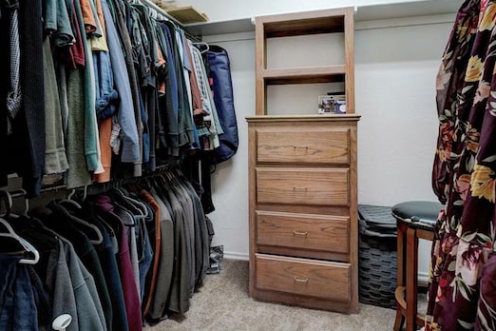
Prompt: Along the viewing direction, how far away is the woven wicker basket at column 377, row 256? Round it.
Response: 2.3 m

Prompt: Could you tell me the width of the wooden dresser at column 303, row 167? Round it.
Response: 0.7 m

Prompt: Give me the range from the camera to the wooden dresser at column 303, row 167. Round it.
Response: 2.2 m

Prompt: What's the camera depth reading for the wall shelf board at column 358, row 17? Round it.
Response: 2.6 m

